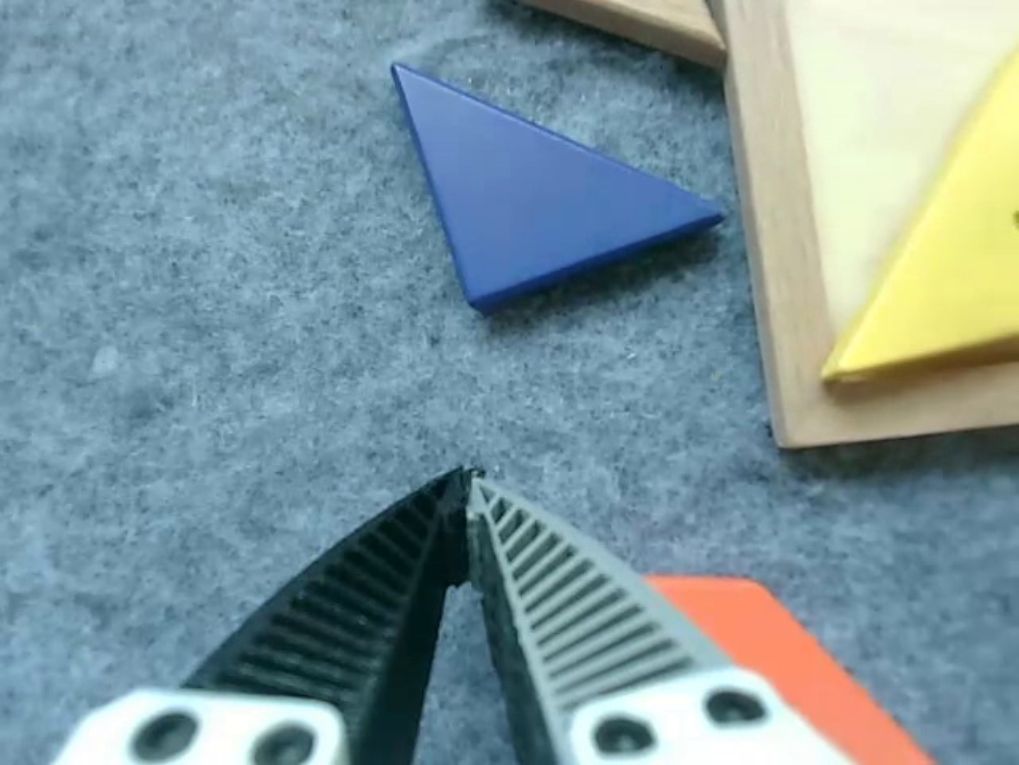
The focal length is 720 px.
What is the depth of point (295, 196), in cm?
14.0
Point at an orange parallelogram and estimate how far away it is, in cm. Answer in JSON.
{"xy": [796, 671], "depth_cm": 11.4}
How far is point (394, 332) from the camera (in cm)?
13.6
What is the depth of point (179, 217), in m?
0.142
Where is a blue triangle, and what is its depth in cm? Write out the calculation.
Location: (534, 198)
Opposite edges: (482, 311), (560, 135)
Span in pixels = sqrt((560 - 482)**2 + (311 - 135)**2) = 193 px
Real span ~ 3.3 cm
Depth = focal length * real span / span in pixels = 720 * 3.3 / 193 = 12.3 cm
